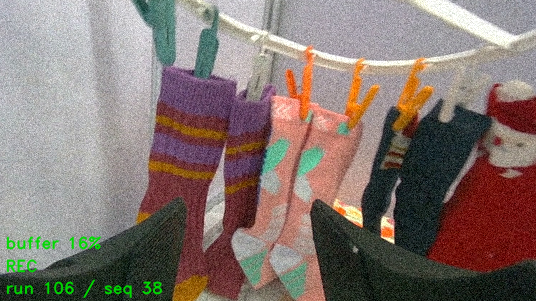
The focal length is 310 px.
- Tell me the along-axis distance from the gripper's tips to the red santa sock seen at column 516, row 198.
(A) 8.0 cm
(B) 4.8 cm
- A
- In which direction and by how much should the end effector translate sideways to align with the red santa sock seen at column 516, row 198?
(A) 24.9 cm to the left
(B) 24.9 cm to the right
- B
